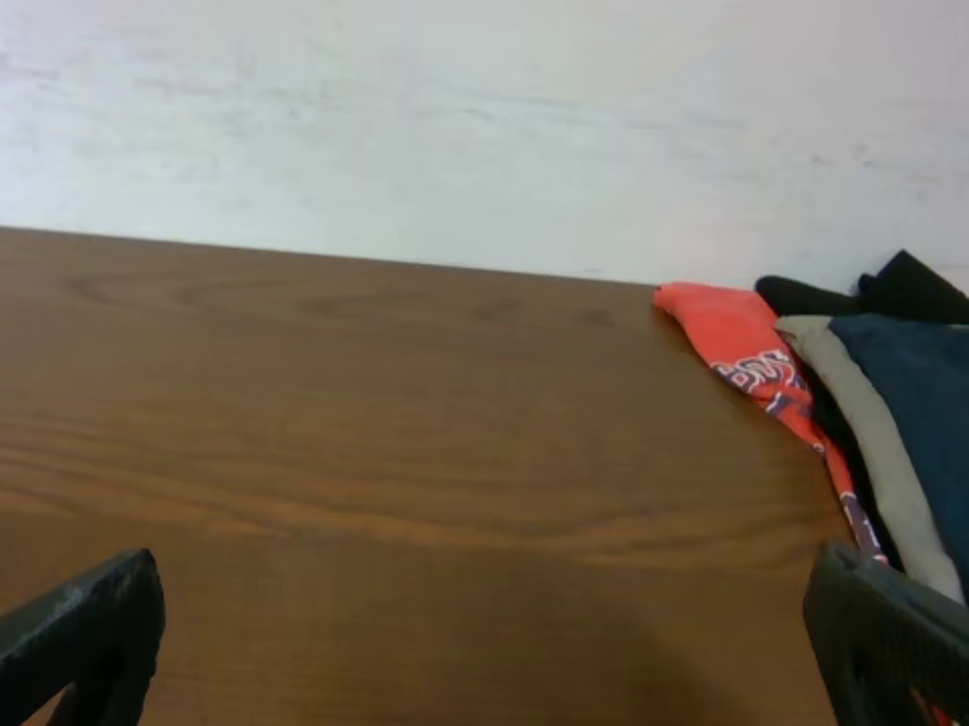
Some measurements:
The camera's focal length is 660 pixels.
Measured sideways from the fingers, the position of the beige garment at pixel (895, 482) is 211 mm to the right.
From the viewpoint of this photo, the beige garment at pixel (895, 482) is 331 mm away.
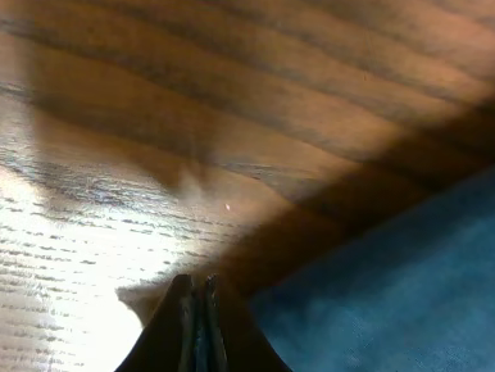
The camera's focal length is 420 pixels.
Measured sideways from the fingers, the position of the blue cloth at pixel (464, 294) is 79 mm to the right.
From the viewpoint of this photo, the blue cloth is 123 mm away.
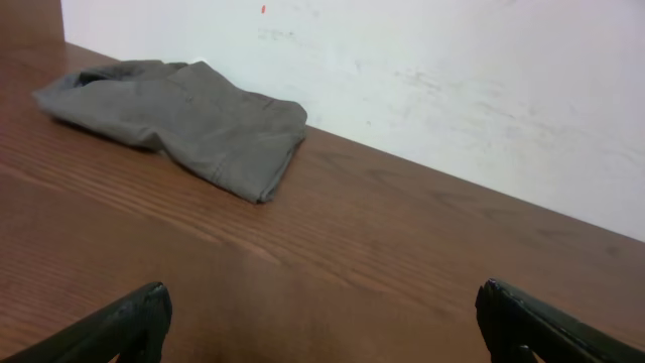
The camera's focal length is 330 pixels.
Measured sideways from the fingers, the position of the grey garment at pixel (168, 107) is 204 mm to the left.
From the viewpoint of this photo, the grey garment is 427 mm away.
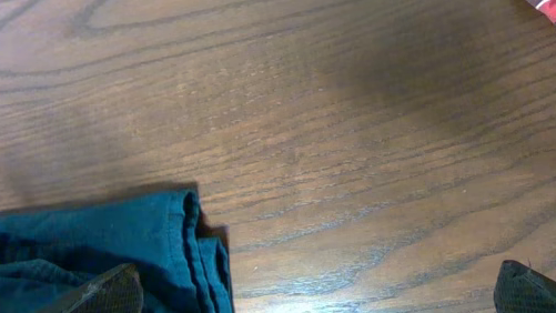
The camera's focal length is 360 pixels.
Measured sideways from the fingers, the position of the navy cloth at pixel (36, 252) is 211 mm to the left.
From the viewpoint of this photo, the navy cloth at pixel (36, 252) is 268 mm away.
